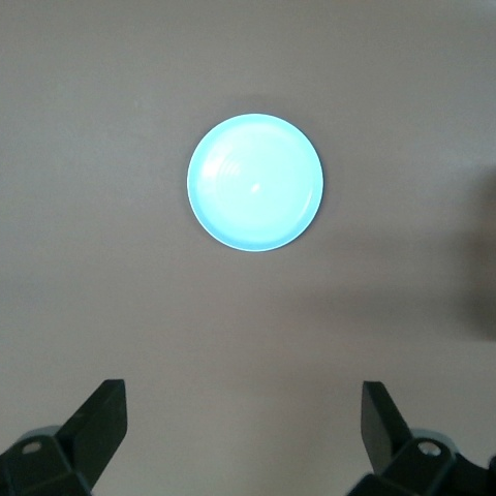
Guess how far the blue plate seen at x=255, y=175 is from the lens. I need it in millimetres. -> 559 mm
What vertical offset, in the gripper frame, lies between the blue plate and the gripper's approach axis? I need it in millimetres. -> Up 135 mm
